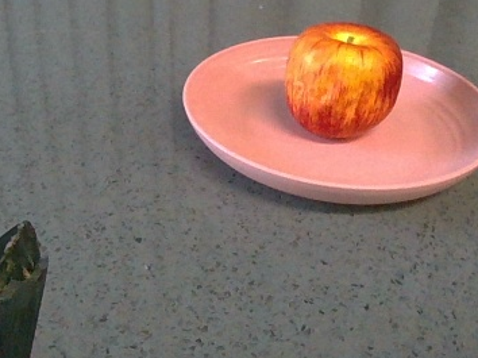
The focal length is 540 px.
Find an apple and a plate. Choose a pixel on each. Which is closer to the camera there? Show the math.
Apple: at (344, 66), depth ≈ 30.0 cm
Plate: at (440, 131), depth ≈ 34.1 cm
Compare the depths: 30.0 < 34.1
Closer to the camera: apple
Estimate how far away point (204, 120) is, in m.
0.328
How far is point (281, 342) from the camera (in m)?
0.215
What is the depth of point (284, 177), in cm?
26.7
